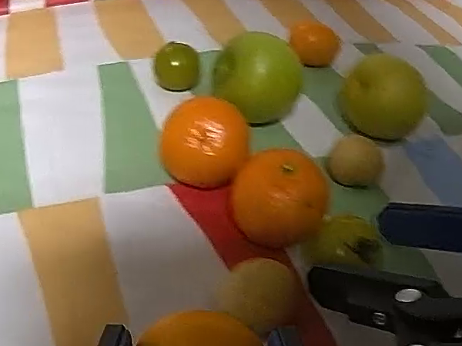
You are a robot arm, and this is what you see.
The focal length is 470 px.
Input: How far off is the small orange @ (279, 194) from whoever took this picture?
[A] 35.8cm [B] 18.0cm
Output: B
Input: how wide the small orange @ (279, 194) is?
[A] 1.3cm [B] 0.8cm [C] 3.9cm [D] 2.3cm
Output: C
